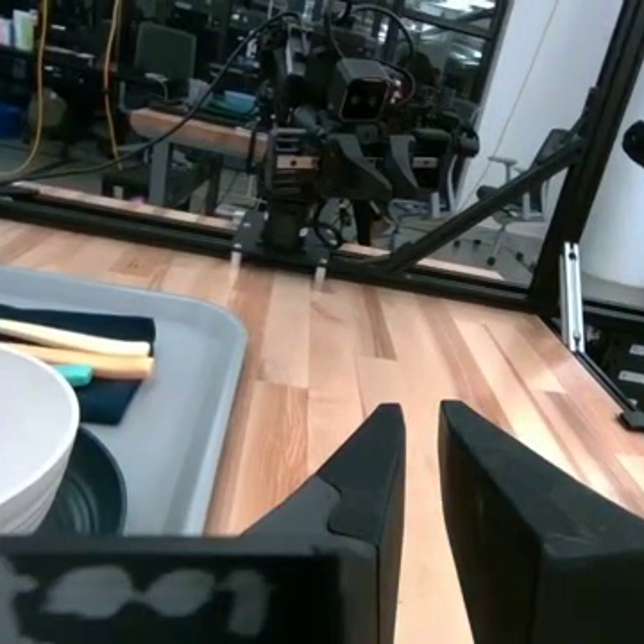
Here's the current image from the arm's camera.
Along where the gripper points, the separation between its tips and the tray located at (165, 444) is 23 cm.
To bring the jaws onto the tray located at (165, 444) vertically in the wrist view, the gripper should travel 14 cm down.
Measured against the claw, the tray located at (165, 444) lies left.
